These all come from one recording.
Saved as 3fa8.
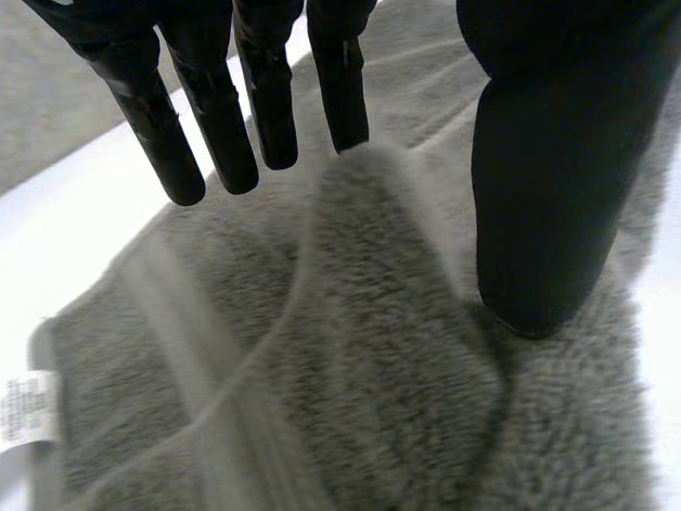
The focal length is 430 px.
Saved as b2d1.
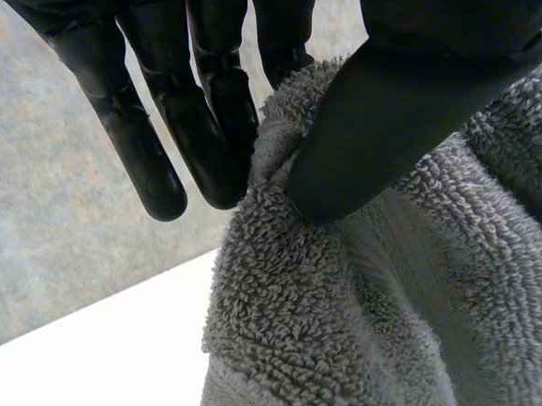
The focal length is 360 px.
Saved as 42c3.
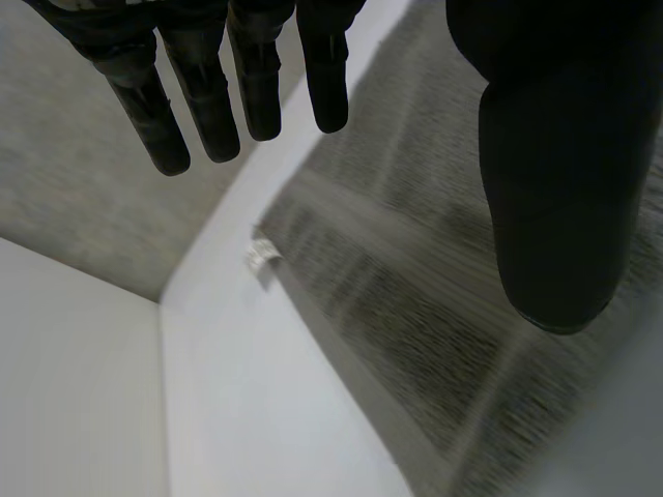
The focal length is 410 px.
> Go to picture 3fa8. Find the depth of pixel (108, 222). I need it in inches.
16.0
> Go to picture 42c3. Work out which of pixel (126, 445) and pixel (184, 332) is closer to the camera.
pixel (126, 445)
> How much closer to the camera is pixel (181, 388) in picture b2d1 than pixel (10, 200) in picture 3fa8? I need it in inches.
4.5
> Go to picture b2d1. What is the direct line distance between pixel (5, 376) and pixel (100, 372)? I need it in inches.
6.1
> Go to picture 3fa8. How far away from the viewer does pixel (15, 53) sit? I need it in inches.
18.7
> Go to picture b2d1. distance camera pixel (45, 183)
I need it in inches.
22.0
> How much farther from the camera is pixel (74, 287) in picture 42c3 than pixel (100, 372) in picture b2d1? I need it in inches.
6.2
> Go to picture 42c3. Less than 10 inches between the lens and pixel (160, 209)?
nope
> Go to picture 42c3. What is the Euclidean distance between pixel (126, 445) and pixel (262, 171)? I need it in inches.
15.7
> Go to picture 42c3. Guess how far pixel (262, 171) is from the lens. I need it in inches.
24.4
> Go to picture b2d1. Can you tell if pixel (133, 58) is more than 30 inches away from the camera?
nope
